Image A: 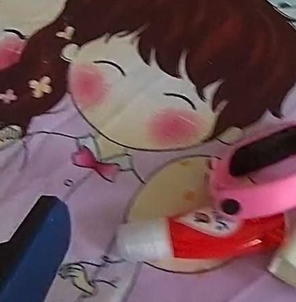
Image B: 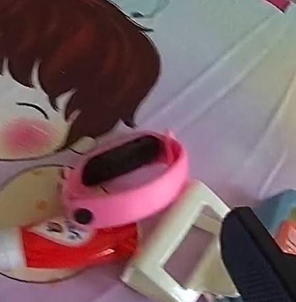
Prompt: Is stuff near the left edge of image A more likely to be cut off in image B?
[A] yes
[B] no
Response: A

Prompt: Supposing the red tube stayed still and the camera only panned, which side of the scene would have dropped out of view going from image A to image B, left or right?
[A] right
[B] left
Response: B

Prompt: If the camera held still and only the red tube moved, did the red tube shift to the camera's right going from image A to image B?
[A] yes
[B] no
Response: B

